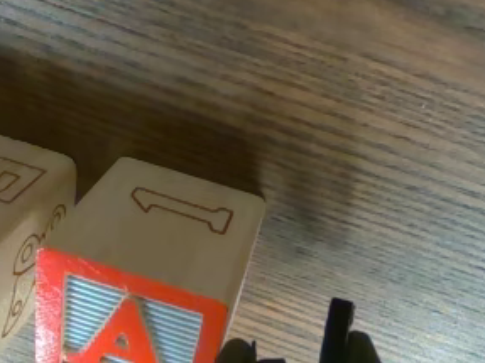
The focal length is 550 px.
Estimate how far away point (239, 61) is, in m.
0.09
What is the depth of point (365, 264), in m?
0.11
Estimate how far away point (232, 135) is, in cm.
10.0
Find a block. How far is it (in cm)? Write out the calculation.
Position in the image: (144, 255)
Endpoints: (39, 254), (233, 313)
Size in pixels = √((233 - 39)² + (313 - 254)²) = 203 px
Real size ≈ 3.2 cm
Depth = focal length × real size / size in pixels = 550 × 3.2 / 203 = 8.7 cm
